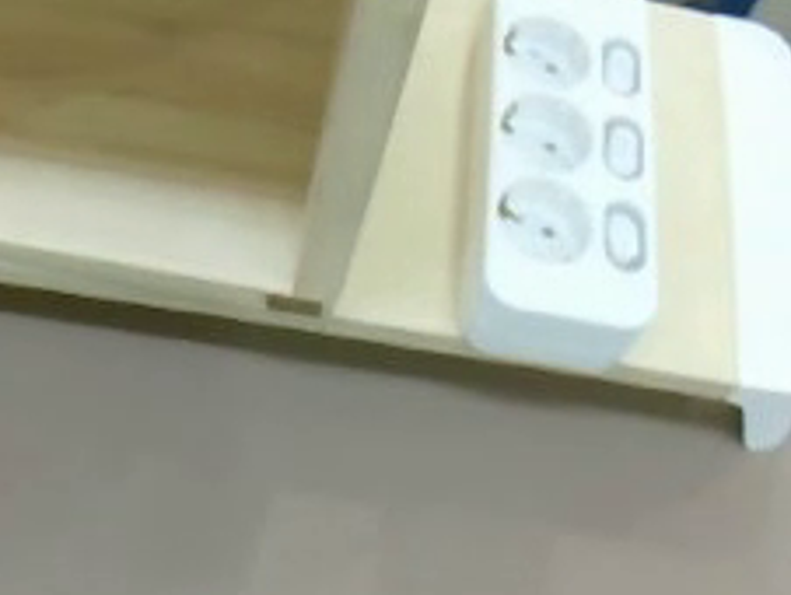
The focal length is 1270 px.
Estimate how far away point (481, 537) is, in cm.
51.5
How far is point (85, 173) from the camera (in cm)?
48.8
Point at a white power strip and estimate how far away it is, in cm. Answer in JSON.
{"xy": [561, 295], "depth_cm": 45.6}
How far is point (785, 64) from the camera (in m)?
0.564
